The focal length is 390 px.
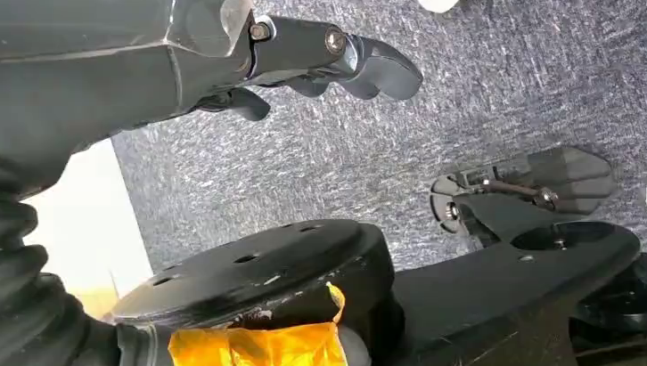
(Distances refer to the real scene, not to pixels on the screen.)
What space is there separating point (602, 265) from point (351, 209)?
0.741ft

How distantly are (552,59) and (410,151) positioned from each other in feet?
0.305

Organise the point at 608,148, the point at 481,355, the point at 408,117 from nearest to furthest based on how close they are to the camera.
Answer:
the point at 481,355 → the point at 608,148 → the point at 408,117

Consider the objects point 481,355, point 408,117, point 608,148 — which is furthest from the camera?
point 408,117

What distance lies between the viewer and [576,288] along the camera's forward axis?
0.249 feet

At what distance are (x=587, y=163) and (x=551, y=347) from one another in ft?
0.515

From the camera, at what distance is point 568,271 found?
0.081 meters

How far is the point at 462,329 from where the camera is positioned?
0.224 ft

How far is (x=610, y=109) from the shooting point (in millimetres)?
184

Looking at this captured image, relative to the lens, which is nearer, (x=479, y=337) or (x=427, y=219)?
(x=479, y=337)

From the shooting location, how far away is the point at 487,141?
0.224 m

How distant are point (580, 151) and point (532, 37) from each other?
0.062 meters

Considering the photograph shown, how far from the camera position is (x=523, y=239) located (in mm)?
112

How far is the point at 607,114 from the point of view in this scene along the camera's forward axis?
186mm

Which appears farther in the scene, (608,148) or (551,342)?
(608,148)

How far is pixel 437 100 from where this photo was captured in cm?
23.6

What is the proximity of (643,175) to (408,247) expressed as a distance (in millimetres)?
140

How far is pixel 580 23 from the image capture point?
0.182 metres

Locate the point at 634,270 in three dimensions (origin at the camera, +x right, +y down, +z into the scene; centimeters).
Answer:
(7.0, 2.0, 8.7)

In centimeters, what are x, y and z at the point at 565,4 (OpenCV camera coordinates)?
(11.2, -8.3, 18.3)

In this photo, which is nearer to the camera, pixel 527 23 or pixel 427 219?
pixel 527 23

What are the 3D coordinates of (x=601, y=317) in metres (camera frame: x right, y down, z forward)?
(0.062, 0.030, 0.086)
